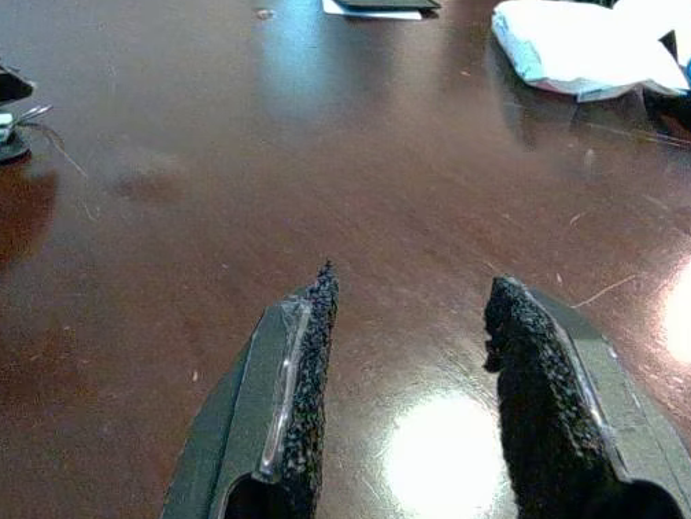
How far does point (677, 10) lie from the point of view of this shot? 13.4 inches.
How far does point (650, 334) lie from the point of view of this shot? 8.0 inches.
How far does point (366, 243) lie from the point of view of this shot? 9.0 inches.
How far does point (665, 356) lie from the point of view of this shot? 7.7 inches.
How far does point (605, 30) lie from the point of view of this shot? 13.9 inches.
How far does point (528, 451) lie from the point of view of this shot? 3.5 inches.
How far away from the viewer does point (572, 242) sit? 9.5 inches.
